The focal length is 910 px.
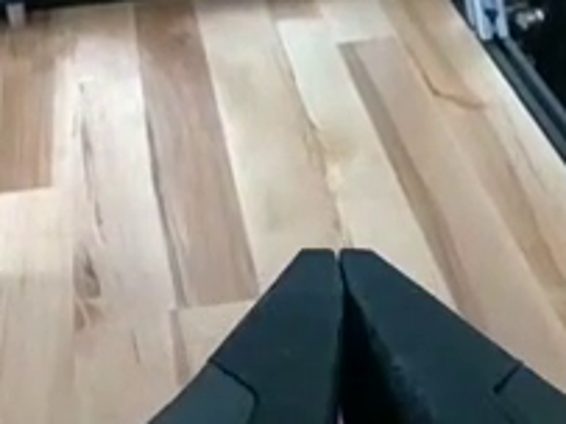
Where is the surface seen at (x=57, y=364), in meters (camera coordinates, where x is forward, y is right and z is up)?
(0.408, -0.101, -0.067)

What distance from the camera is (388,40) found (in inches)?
24.15

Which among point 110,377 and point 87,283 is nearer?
point 110,377

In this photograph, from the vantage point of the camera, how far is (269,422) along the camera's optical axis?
6.5cm

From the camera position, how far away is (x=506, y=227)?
472mm

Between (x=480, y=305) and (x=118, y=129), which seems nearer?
(x=480, y=305)

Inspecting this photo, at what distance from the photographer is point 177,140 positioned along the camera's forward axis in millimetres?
531

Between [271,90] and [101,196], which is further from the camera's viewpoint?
[271,90]

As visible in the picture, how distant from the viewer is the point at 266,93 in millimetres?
568

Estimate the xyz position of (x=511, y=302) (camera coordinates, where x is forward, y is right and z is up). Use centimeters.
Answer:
(43.4, 10.8, -4.2)

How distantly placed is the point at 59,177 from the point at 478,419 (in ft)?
1.518

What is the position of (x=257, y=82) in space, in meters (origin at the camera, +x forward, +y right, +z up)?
(0.576, -0.016, 0.084)

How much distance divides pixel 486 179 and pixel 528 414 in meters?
0.444

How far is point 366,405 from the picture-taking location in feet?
0.288

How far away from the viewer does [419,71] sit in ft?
1.911

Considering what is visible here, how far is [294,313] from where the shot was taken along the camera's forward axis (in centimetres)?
8.6

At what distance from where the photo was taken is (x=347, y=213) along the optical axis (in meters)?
0.483

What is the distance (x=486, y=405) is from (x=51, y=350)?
0.368 metres

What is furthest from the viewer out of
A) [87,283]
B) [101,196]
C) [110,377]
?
[101,196]

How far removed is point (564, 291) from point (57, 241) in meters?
0.254

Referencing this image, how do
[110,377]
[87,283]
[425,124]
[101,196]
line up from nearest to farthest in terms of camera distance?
[110,377], [87,283], [101,196], [425,124]

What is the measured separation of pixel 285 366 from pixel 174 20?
588 mm

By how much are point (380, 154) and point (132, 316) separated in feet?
0.577
